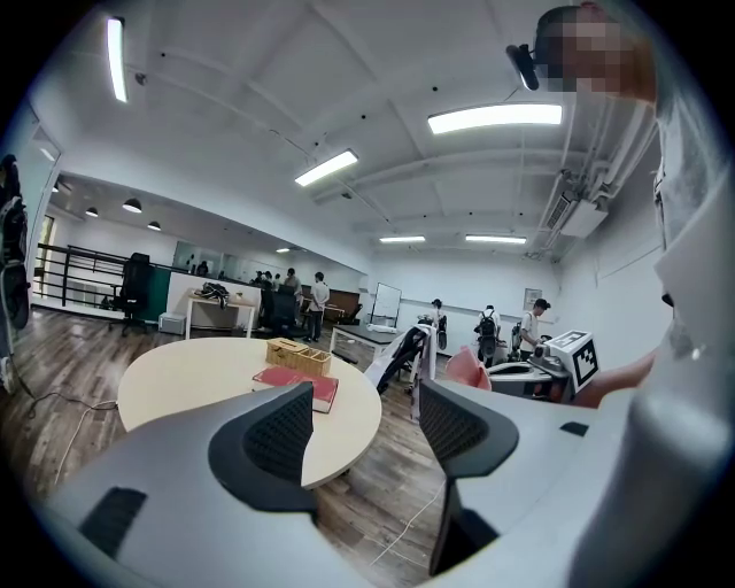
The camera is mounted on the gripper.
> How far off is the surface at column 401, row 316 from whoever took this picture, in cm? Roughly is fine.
529 cm
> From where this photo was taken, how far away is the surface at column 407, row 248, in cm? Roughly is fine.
534 cm
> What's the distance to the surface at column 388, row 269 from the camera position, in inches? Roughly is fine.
222 in
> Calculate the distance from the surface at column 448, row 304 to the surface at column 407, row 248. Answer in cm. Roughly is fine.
217 cm
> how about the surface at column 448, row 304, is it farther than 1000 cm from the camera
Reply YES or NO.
NO
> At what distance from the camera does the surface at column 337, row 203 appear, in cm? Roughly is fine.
405 cm
